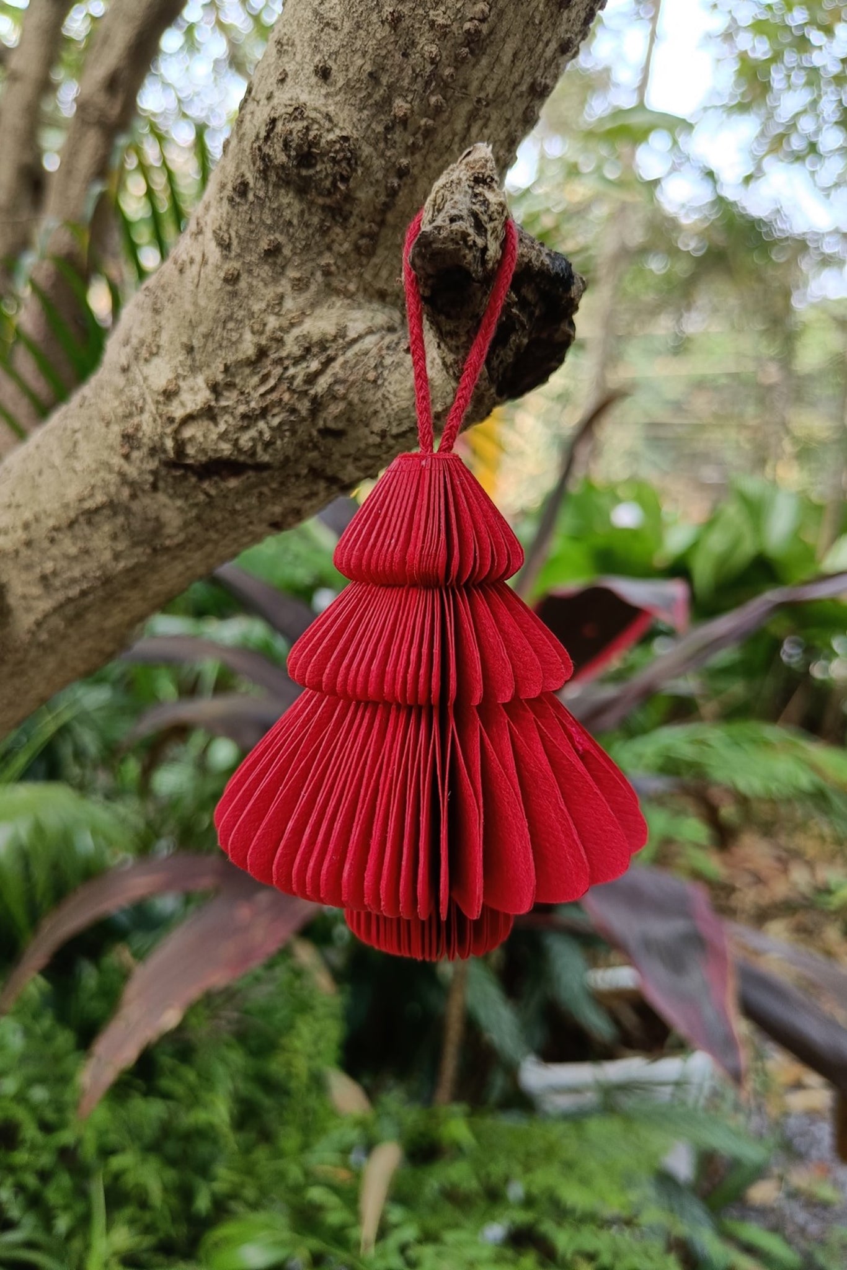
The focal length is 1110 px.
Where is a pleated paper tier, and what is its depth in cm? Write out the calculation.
Position in the image: (428, 808)
Opposite edges: (219, 804), (638, 812)
Size in the image = √((638 − 219)² + (812 − 804)²) = 419 px
Actual size ≈ 8.5 cm
Distance from the camera = focal length × actual size ÷ size in the image = 1110 × 8.5 ÷ 419 = 22.5 cm
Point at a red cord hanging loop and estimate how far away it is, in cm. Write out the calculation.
Position in the image: (474, 352)
Opposite edges: (428, 454), (507, 220)
Size in the image = √((507 − 428)² + (454 − 220)²) = 247 px
Actual size ≈ 4.9 cm
Distance from the camera = focal length × actual size ÷ size in the image = 1110 × 4.9 ÷ 247 = 22.0 cm
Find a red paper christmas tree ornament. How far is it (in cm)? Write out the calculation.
Position in the image: (428, 719)
Opposite edges: (418, 216), (428, 958)
Size in the image = √((428 − 418)² + (958 − 216)²) = 742 px
Actual size ≈ 15.1 cm
Distance from the camera = focal length × actual size ÷ size in the image = 1110 × 15.1 ÷ 742 = 22.6 cm
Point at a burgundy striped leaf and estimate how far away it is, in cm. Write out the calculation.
Position in the image: (191, 972)
Opposite edges: (79, 1106), (274, 890)
Size in the image = √((274 − 79)² + (1106 − 890)²) = 291 px
Actual size ≈ 12.1 cm
Distance from the camera = focal length × actual size ÷ size in the image = 1110 × 12.1 ÷ 291 = 46.2 cm
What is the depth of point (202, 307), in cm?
25.1
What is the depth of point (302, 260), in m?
0.24
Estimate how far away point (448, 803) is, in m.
0.22
